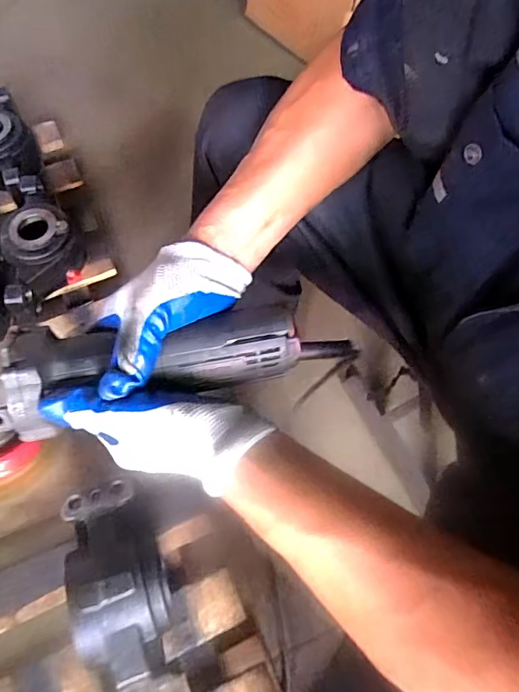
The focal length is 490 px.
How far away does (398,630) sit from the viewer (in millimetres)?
261

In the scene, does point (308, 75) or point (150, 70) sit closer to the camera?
point (308, 75)

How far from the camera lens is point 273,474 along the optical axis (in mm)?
306

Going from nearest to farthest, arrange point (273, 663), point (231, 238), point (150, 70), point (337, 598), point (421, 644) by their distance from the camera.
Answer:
point (421, 644) < point (337, 598) < point (231, 238) < point (273, 663) < point (150, 70)

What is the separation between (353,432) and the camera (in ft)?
2.612

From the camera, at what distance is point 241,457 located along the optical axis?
308 mm

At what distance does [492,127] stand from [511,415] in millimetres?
166

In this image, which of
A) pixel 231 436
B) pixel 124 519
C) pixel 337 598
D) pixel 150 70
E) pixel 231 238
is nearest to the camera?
pixel 337 598

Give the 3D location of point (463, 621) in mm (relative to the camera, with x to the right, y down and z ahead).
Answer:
(94, 127, 255)

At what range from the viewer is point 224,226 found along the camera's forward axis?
0.364m

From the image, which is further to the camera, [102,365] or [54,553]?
[54,553]

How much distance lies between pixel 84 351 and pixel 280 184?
197 millimetres

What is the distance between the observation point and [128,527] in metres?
0.567

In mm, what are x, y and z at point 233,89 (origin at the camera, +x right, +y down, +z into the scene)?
(-25, -243, 436)

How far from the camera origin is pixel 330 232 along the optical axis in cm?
46.6

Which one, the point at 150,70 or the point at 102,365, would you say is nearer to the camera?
the point at 102,365

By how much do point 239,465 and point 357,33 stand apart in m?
0.322

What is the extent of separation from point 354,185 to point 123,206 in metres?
0.710

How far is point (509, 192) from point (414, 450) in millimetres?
544

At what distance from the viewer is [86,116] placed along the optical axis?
119.9 centimetres

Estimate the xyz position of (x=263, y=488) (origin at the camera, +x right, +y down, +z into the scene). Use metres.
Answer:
(0.001, 0.083, 0.302)

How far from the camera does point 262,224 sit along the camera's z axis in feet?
1.243

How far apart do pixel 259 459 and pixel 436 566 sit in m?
0.106
